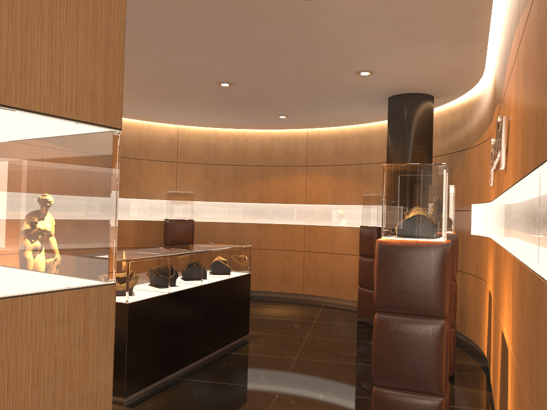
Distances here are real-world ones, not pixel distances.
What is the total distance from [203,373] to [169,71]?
11.4 feet

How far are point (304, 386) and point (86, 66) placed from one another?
13.5 feet

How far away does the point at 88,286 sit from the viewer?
1203mm

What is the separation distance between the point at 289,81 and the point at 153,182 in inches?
165

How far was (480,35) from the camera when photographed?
438 centimetres

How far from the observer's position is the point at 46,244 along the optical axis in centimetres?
111

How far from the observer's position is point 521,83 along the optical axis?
251cm

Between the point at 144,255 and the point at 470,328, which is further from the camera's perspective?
the point at 470,328

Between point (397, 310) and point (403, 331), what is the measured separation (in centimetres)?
14

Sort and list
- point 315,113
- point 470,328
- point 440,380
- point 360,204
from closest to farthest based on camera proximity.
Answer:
point 440,380 < point 470,328 < point 315,113 < point 360,204

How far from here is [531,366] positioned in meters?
1.86

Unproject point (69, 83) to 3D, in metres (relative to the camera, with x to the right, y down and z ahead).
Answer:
(-0.48, -0.29, 1.14)

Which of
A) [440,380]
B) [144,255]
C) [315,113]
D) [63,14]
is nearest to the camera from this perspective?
[63,14]

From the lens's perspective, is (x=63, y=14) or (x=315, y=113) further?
(x=315, y=113)

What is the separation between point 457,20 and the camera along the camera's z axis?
4.07 metres

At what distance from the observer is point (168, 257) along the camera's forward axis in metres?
4.64

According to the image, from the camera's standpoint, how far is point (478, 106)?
6.21 metres

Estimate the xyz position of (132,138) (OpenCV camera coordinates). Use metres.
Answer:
(-2.62, -1.24, 9.04)

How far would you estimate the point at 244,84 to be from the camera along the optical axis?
6286mm

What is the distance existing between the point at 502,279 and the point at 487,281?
2.21 meters

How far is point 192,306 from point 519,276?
3.46 m

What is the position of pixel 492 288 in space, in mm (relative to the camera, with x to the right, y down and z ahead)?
(2122, 813, 4698)

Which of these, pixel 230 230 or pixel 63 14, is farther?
pixel 230 230
